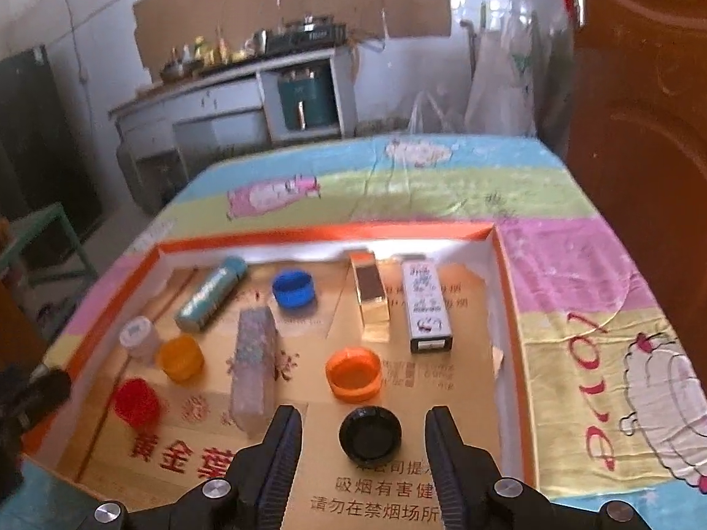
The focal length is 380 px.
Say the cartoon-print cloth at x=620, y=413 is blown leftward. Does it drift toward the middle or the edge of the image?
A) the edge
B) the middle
B)
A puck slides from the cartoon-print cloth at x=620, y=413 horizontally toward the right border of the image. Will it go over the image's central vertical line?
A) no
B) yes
A)
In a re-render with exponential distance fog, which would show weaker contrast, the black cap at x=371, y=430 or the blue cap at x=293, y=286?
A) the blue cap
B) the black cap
A)
